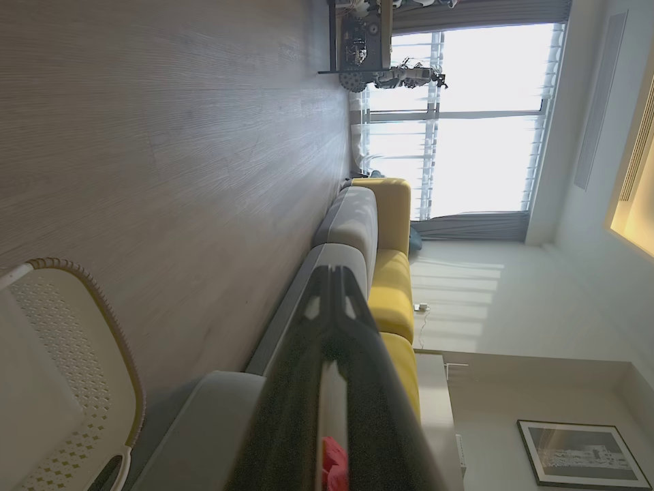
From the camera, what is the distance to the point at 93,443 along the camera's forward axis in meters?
0.451

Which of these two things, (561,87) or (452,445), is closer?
(452,445)

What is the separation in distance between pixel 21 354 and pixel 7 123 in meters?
0.296

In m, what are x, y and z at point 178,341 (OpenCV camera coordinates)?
(-0.355, 0.229, 0.814)

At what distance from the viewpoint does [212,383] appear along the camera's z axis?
69.3 centimetres

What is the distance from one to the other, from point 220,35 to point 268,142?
1.433ft

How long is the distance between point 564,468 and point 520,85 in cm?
351.4

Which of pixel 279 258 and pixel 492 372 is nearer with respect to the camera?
pixel 279 258

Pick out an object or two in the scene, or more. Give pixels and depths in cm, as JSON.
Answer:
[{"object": "sofa", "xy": [349, 231], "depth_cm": 201.9}, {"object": "basket", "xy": [23, 382], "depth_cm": 41.1}]

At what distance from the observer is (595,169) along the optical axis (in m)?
3.229

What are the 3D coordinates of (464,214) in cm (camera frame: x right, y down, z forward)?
(169.1, -38.2, 400.8)

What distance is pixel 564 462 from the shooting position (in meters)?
1.913

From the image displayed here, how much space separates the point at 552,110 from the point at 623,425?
301.0 centimetres

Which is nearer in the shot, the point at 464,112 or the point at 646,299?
the point at 646,299

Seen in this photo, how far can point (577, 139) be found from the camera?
3472mm

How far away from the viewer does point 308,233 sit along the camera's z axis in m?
2.015

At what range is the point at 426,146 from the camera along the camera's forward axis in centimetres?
381.5

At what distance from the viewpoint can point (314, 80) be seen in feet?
6.743
